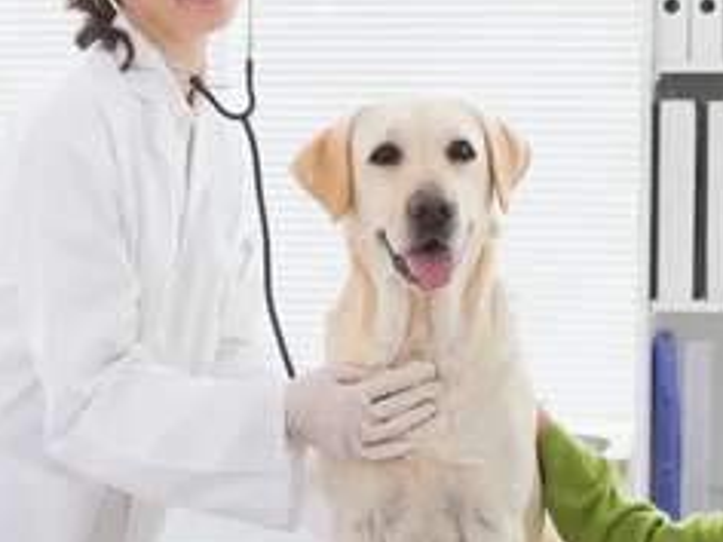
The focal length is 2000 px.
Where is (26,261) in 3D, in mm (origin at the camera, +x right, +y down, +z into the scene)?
(-307, -8, 1825)

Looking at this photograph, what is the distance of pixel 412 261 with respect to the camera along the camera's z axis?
5.16ft

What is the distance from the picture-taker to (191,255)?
2035mm

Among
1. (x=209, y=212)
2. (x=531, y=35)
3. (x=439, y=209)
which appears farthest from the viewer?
(x=531, y=35)

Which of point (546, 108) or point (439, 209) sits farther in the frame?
point (546, 108)

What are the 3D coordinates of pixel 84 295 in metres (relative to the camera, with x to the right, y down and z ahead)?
(-0.25, 0.02, 1.79)

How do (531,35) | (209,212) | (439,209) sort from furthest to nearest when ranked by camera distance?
(531,35)
(209,212)
(439,209)

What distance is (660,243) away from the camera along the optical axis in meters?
3.09

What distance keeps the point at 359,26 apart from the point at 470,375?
2174 mm

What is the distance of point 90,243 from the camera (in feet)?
5.93

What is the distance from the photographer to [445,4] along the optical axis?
3.70m

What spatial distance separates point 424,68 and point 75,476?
6.17 feet

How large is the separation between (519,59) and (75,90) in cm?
190

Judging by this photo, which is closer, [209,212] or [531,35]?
[209,212]

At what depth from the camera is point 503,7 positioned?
3692mm

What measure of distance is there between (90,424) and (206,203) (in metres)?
0.35

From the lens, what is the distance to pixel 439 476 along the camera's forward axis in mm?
1600

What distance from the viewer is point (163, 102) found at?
6.43 ft

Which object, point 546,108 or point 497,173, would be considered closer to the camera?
point 497,173

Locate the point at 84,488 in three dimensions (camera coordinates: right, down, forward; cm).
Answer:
(-28, 22, 198)

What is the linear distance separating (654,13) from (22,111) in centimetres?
138

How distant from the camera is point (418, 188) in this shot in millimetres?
1573

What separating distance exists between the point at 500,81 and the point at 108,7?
1769 millimetres
